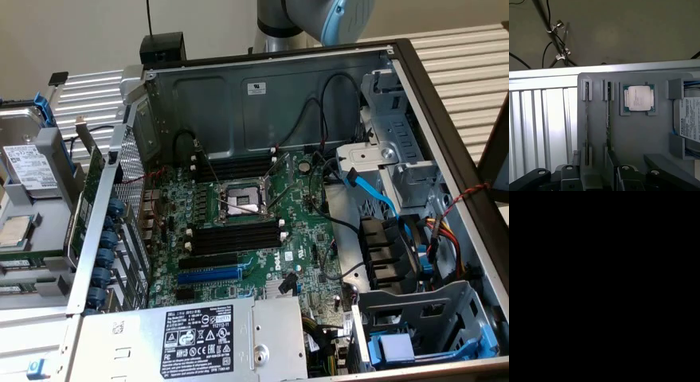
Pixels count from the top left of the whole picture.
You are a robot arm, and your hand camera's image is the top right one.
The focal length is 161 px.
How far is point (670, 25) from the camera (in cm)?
115.2
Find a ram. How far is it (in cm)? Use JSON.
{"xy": [608, 117], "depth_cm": 27.1}
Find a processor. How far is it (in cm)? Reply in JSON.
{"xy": [638, 97], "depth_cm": 26.9}
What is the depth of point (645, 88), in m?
0.270
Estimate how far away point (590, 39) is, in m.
1.135
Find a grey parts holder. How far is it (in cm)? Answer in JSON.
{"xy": [634, 134], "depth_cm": 28.1}
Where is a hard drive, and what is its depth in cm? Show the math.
Position in the image: (697, 122)
Edges: (692, 97), (692, 139)
Size in pixels = 139 − 97 = 42 px
Actual size ≈ 6.2 cm
Distance from the camera = focal length × actual size ÷ size in pixels = 161 × 6.2 ÷ 42 = 23.8 cm
